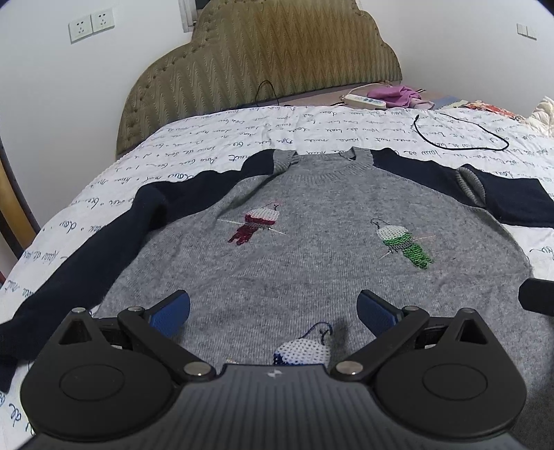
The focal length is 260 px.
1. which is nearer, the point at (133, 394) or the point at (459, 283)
the point at (133, 394)
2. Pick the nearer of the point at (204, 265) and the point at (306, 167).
the point at (204, 265)
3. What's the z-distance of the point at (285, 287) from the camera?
196 mm
